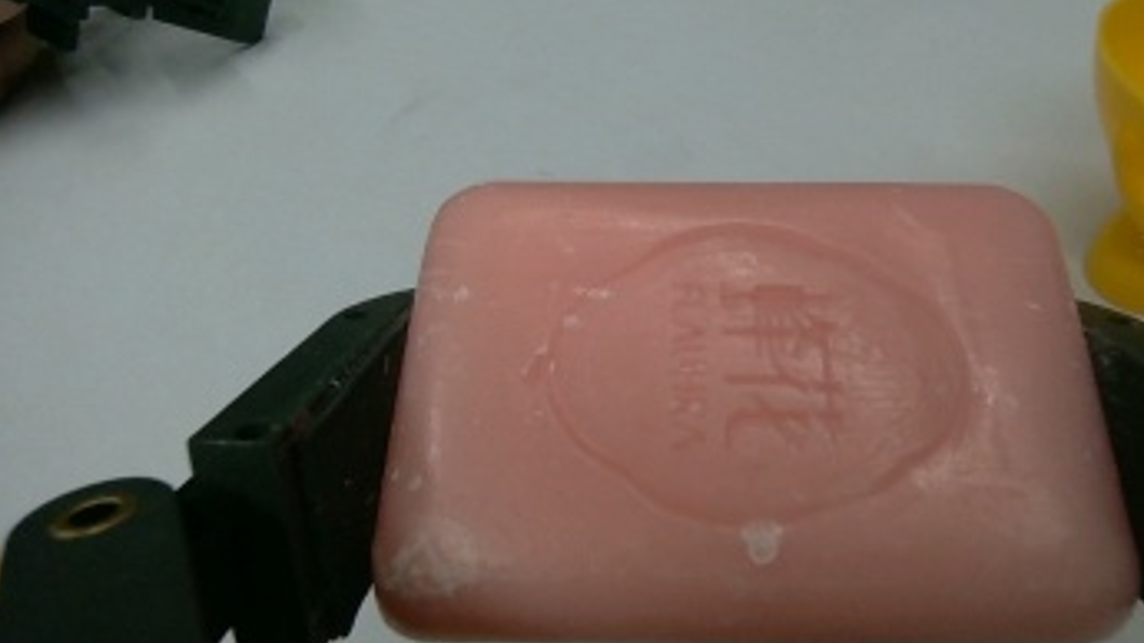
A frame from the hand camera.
With x growing to the right, is centre_x minus the pink soap bar's x less than zero?
1: no 2: yes
2
Should a rope on the pink soap bar be pulled leftwards to centre it in the frame?
1: yes 2: no
1
